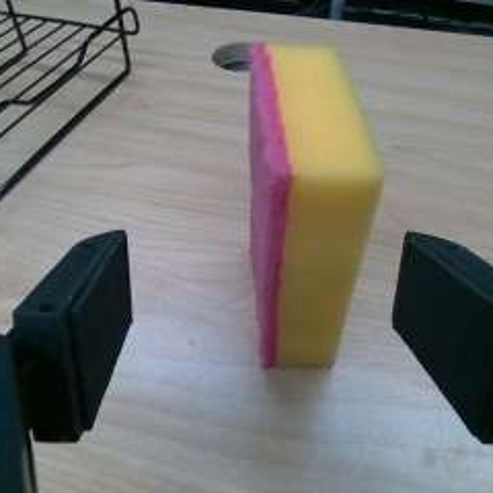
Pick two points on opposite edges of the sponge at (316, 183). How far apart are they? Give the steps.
Physical span ≈ 12.4 cm
Edge pixels: (316, 46), (316, 366)
Span in the image = 366 − 46 = 320 px
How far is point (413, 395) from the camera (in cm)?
18.3
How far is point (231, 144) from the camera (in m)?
0.294
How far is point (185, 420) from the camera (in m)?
0.181
